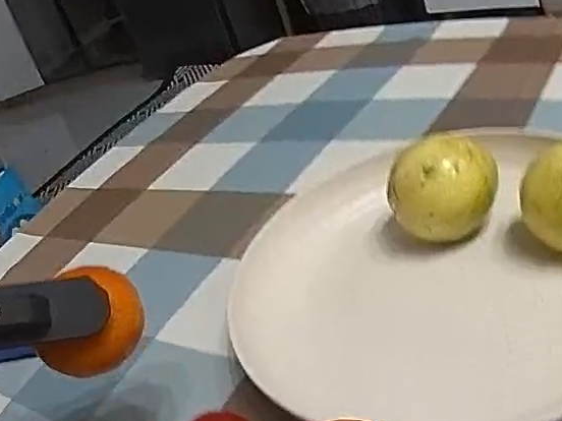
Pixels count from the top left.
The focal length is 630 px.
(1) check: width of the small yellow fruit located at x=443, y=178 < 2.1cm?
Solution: No.
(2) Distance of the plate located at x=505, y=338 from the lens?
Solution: Roughly 24.4cm.
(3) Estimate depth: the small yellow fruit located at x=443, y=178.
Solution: Roughly 26.8cm.
